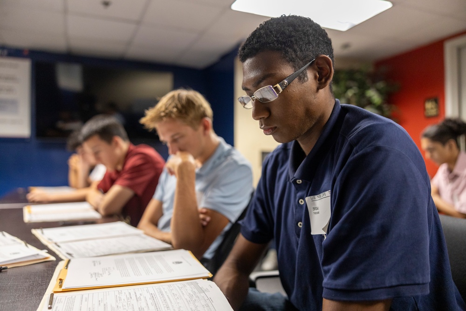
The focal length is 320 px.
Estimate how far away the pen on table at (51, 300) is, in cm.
63.2
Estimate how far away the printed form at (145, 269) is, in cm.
82.0
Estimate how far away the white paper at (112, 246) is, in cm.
106.4
